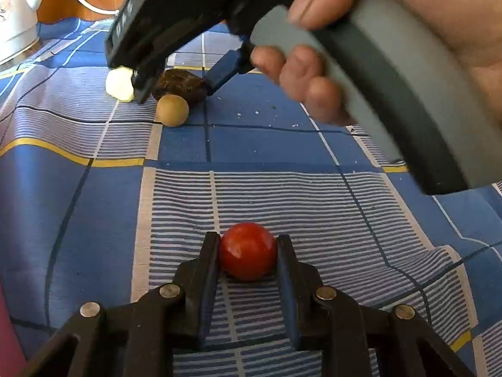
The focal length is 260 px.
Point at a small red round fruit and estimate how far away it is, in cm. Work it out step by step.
Location: (248, 250)
Edge pixels: (247, 222), (247, 282)
Size in the image = 282 - 222 = 60 px
Actual size ~ 2.6 cm
Depth = focal length * actual size / size in the image = 260 * 2.6 / 60 = 11.3 cm
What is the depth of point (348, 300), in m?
0.07
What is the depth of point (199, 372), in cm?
7.8
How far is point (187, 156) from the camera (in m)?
0.17
